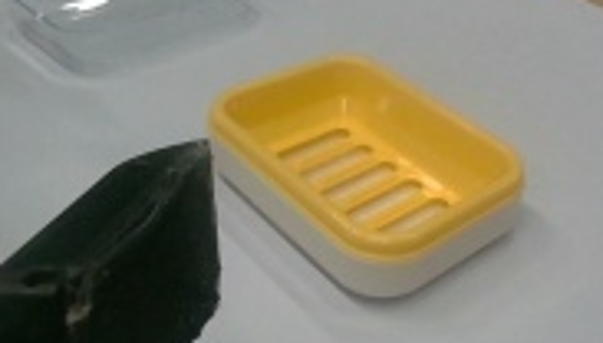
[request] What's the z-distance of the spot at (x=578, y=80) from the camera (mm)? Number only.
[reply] 426
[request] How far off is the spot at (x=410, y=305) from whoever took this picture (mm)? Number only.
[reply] 279
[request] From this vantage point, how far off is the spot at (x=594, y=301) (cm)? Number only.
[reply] 27.8
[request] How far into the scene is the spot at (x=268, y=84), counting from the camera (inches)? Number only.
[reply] 13.6
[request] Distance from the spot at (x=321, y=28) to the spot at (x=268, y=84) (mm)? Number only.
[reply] 145
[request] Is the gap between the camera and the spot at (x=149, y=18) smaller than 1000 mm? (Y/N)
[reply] Y.
